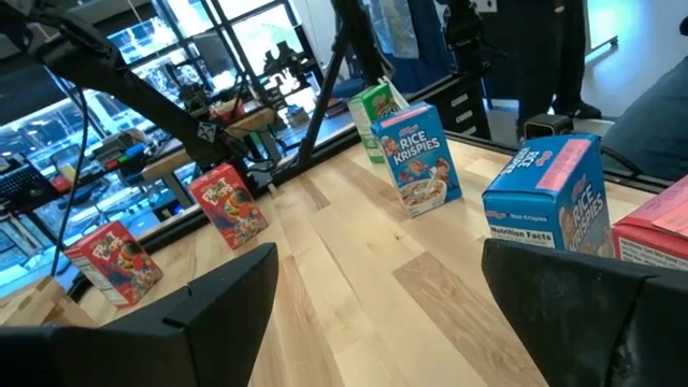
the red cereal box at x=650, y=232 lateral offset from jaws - right 4.4 inches
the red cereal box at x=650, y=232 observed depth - 5.4 inches
